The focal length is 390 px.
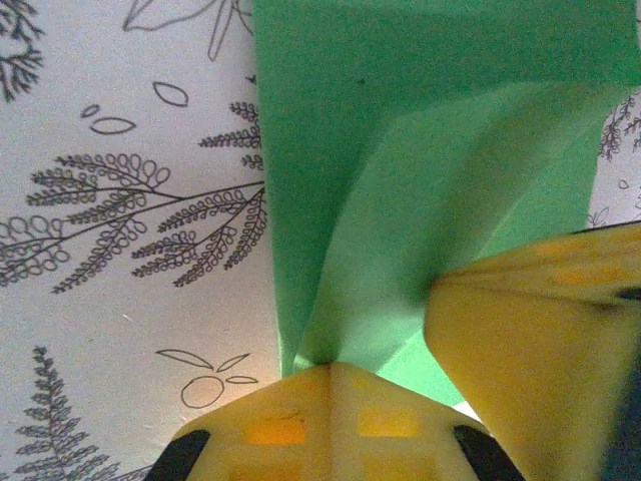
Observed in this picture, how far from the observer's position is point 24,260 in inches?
2.41

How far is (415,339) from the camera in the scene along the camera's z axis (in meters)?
0.103

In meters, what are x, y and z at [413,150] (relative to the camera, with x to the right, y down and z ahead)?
(0.018, -0.019, 0.080)

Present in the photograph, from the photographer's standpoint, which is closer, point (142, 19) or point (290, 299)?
point (142, 19)

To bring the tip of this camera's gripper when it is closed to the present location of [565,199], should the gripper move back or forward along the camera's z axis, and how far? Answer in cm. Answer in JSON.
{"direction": "forward", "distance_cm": 1.8}

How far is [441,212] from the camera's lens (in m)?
0.089

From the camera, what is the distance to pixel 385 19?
0.071m

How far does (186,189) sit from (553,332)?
0.204 ft

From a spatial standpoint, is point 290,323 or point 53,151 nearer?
point 53,151

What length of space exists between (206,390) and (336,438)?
3.4 centimetres

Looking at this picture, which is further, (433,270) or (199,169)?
(433,270)

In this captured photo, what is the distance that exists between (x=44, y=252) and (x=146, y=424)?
4.0 cm

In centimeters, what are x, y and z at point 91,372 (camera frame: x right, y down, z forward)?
(-4.3, 2.4, 7.1)

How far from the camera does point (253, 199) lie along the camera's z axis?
73 millimetres

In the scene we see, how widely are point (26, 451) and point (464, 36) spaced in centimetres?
11.6

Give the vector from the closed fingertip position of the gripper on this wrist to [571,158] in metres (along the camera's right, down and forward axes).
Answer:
(0.067, -0.057, 0.013)

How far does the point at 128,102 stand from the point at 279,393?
0.191 feet

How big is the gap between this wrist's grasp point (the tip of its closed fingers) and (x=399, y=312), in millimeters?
24

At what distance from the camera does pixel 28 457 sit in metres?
0.071

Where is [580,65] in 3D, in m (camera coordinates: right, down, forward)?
(0.065, -0.044, 0.097)

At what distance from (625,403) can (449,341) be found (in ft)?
0.098

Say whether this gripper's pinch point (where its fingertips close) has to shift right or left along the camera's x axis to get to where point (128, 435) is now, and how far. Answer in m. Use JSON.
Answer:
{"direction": "left", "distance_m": 0.041}

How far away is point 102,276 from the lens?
0.067 m

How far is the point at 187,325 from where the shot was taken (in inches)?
2.98

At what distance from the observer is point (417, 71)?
0.253 ft
